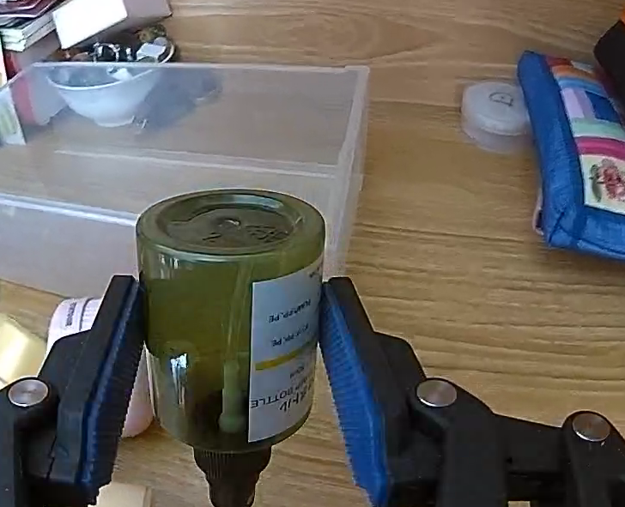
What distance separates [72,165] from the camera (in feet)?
1.226

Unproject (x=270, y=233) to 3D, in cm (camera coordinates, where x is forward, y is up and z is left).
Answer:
(11.0, 0.4, 0.9)

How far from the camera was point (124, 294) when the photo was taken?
104mm

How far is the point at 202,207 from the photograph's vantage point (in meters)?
0.121

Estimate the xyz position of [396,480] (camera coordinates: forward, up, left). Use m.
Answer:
(0.071, -0.033, -0.013)

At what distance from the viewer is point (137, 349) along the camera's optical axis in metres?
0.103

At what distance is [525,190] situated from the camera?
0.350m

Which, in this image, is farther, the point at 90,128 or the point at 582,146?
the point at 90,128

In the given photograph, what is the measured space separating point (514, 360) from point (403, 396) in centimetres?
19.4

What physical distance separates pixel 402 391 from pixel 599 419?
0.113ft

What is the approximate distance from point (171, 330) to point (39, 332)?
0.645 feet

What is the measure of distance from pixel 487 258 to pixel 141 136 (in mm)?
255

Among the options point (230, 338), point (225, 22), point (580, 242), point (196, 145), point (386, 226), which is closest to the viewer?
point (230, 338)

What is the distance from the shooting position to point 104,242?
233mm

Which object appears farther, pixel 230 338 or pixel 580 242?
pixel 580 242

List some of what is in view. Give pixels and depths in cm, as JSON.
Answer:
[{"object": "desk", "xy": [537, 365], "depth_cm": 25.0}, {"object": "white bowl", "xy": [103, 99], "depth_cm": 35.8}]

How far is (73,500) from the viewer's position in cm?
6.4

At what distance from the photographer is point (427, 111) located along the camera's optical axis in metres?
0.427
